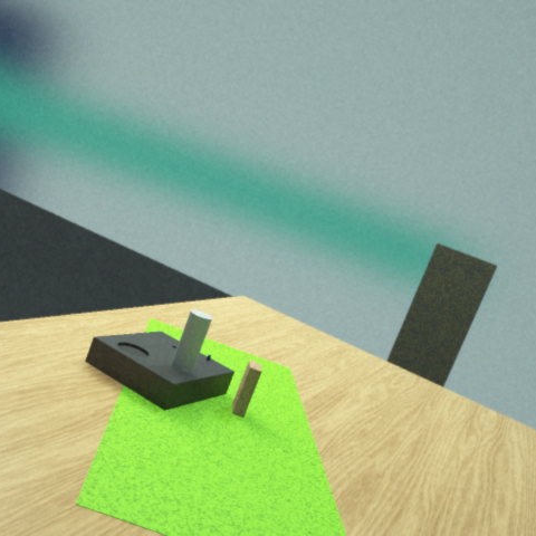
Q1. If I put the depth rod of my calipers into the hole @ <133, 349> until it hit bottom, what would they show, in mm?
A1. Around 4 millimetres

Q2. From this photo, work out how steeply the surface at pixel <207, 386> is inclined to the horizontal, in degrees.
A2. Around 90 degrees

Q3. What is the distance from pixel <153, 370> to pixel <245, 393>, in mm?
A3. Around 106 millimetres

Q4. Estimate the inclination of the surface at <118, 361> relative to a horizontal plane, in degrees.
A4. Around 90 degrees

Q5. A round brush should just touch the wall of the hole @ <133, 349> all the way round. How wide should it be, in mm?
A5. Around 35 millimetres

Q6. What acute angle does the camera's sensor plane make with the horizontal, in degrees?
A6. Around 83 degrees

